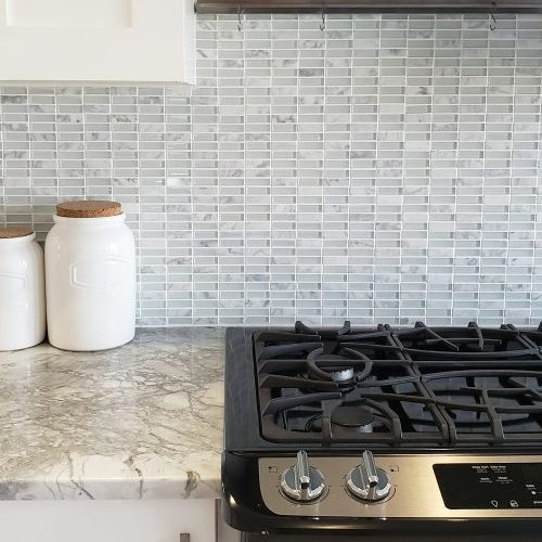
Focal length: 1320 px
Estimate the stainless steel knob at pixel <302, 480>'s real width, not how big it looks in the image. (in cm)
5.8 centimeters
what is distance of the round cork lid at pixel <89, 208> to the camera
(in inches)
90.7 inches
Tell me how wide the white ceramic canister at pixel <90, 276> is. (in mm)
157 millimeters
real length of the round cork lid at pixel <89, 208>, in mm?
114 millimeters
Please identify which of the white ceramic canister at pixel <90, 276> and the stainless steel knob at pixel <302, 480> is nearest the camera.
the stainless steel knob
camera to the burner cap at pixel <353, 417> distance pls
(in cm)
196.0 centimeters
